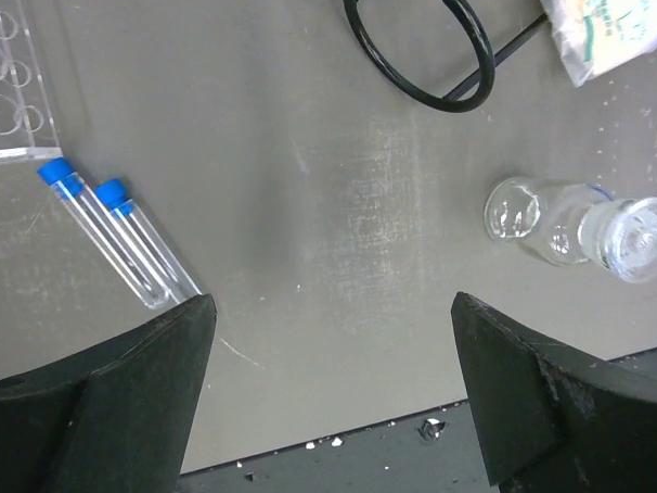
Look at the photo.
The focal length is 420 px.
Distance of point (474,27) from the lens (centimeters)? 15.2 cm
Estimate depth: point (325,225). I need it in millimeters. 237 mm
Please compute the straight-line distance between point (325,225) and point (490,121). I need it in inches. 4.6 in
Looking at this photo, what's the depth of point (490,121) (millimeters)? 249 mm
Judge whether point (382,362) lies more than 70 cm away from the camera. no
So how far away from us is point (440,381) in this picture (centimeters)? 28.1 cm
